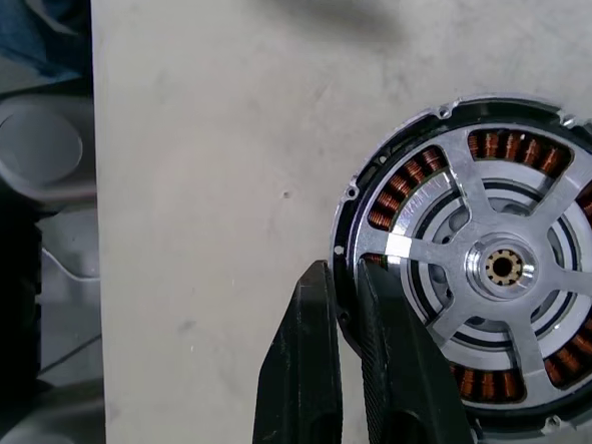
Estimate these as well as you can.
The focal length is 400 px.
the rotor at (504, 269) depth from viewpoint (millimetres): 92
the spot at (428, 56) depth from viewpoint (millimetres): 151
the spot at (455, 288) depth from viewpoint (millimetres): 93
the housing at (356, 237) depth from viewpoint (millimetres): 98
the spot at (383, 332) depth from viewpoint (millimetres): 72
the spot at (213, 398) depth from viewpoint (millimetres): 151
